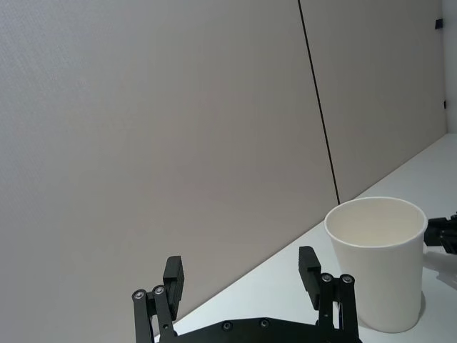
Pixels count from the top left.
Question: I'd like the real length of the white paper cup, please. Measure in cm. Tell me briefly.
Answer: It's 12.8cm long.

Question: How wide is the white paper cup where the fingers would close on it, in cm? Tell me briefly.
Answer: Around 7.1cm, I'd say.

